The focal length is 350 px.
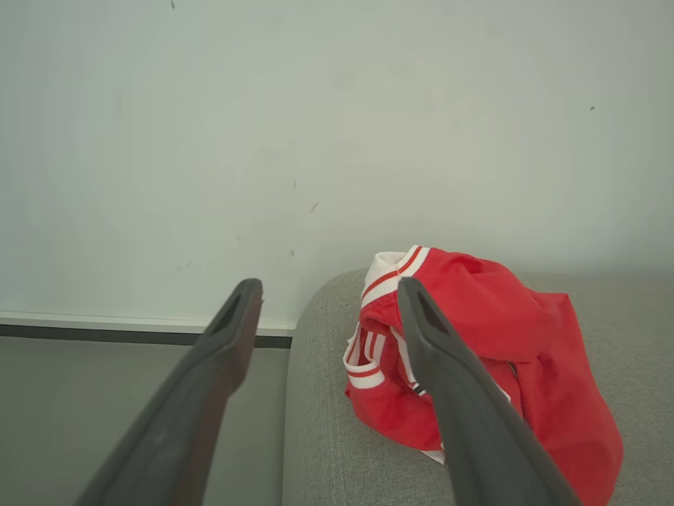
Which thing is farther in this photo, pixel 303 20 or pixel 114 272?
pixel 114 272

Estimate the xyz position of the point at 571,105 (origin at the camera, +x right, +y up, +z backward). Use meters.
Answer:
(0.313, 0.197, -0.451)

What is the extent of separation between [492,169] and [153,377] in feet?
2.257

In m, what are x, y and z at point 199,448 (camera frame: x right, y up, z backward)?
(-0.028, -0.040, -0.066)

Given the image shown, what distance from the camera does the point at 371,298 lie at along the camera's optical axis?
22.2 centimetres

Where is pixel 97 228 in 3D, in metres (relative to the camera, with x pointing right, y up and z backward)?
(-0.384, 0.039, -0.545)

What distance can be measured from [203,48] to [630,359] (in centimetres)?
59.3

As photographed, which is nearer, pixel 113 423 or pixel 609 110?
pixel 609 110

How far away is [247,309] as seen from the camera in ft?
0.314

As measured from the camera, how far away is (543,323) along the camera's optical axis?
0.216 metres

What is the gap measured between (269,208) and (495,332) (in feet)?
1.324

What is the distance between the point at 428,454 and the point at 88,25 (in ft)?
1.867

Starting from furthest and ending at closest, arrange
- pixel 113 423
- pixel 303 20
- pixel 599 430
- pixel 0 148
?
1. pixel 113 423
2. pixel 0 148
3. pixel 303 20
4. pixel 599 430

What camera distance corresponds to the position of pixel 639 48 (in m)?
0.409

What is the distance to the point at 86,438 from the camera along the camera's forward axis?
1.710ft

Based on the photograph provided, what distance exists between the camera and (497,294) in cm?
22.8

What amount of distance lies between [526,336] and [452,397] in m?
0.172

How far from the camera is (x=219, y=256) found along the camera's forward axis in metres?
0.582

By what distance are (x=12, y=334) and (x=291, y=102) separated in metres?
0.713

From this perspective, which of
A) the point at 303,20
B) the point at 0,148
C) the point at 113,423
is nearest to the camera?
the point at 303,20

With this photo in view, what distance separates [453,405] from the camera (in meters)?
0.069

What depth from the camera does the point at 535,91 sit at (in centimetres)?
44.3
